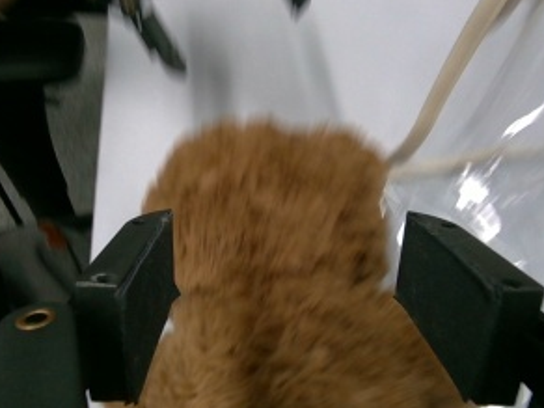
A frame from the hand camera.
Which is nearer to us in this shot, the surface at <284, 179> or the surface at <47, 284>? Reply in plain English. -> The surface at <284, 179> is closest.
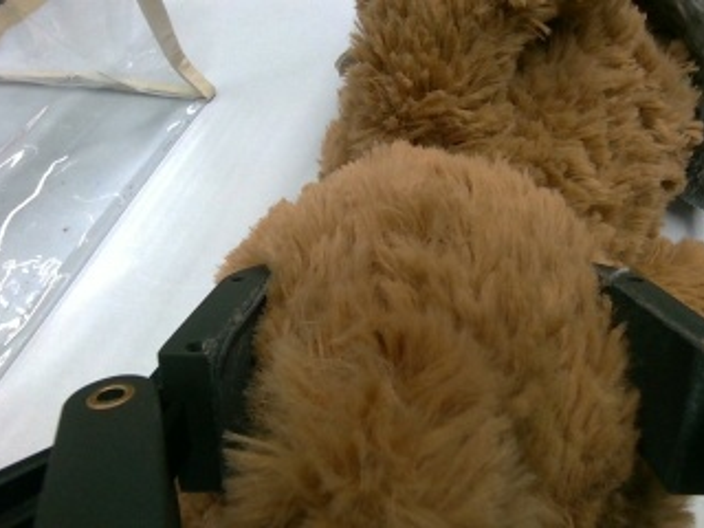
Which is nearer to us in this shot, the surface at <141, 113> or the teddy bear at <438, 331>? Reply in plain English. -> The teddy bear at <438, 331> is closest.
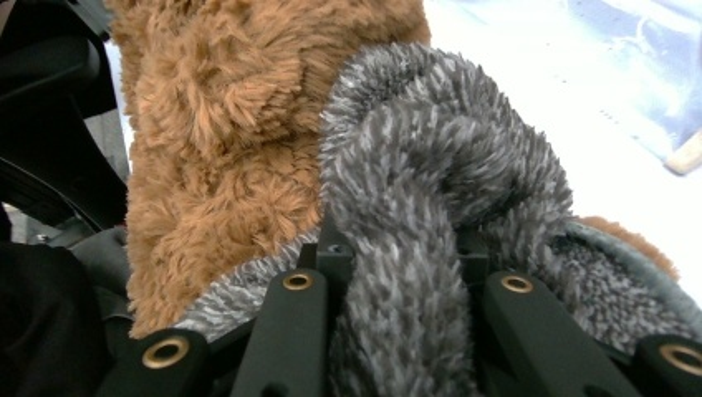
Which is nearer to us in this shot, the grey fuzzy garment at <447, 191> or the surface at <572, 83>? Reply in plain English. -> The grey fuzzy garment at <447, 191> is closest.
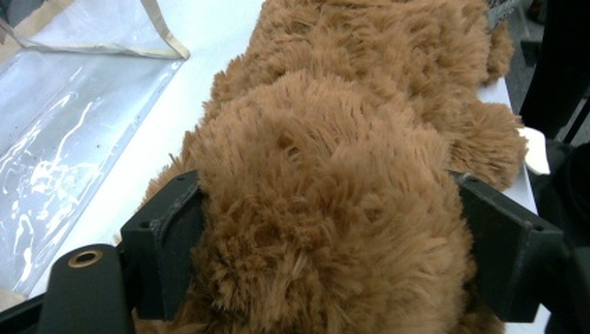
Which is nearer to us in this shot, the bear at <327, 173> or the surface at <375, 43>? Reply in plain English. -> The bear at <327, 173> is closest.
